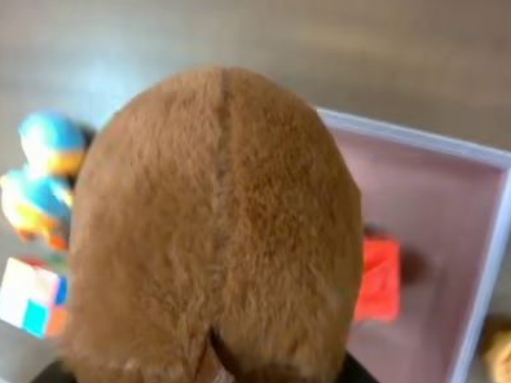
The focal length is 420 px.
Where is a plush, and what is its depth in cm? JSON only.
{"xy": [214, 232], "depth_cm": 7.9}
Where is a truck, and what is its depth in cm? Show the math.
Location: (378, 276)
Edges: (376, 318), (386, 236)
Apparent size = sqrt((386 - 376)^2 + (318 - 236)^2) = 83 px
True size: about 4.8 cm
Depth = focal length * true size / apparent size = 420 * 4.8 / 83 = 24.3 cm
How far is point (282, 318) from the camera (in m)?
0.075
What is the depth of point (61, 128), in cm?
35.8
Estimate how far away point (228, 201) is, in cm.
8.1
